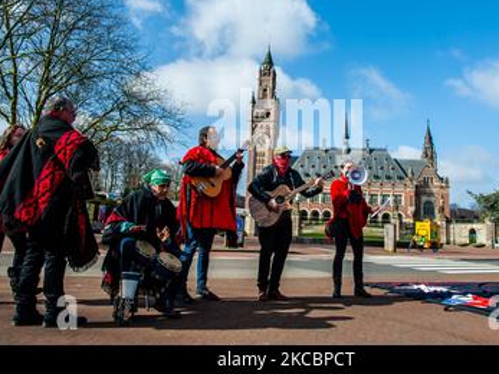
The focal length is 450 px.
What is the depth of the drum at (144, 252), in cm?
455.9
